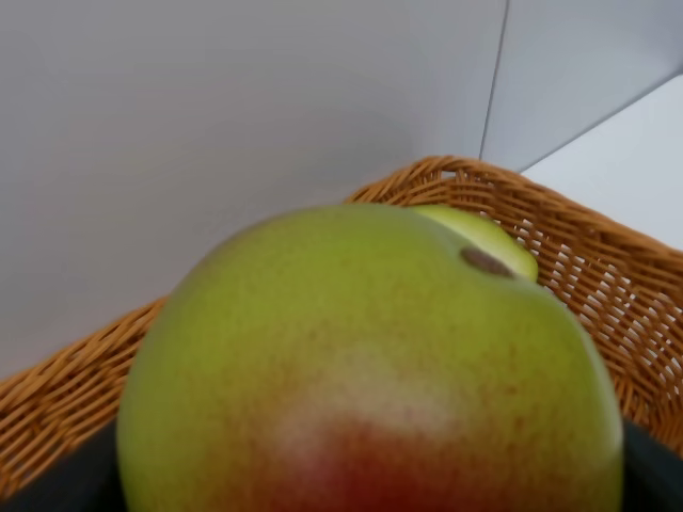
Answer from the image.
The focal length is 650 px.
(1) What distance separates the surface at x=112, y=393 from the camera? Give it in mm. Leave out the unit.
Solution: 250
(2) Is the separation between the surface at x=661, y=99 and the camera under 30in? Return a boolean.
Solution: True
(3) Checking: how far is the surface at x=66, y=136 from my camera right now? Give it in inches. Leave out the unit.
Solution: 8.1
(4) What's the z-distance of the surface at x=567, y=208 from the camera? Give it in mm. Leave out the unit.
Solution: 286
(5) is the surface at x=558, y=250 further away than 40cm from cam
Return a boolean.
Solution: False
